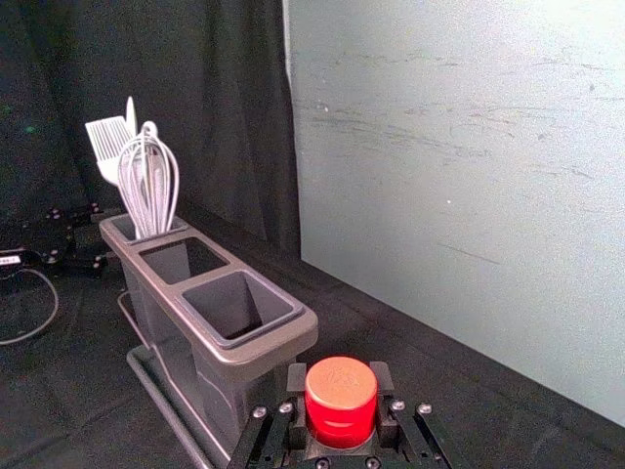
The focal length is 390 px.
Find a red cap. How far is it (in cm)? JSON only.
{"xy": [342, 385], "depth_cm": 13.4}
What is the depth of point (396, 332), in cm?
44.7
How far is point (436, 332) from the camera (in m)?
0.44
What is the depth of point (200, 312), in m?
0.24
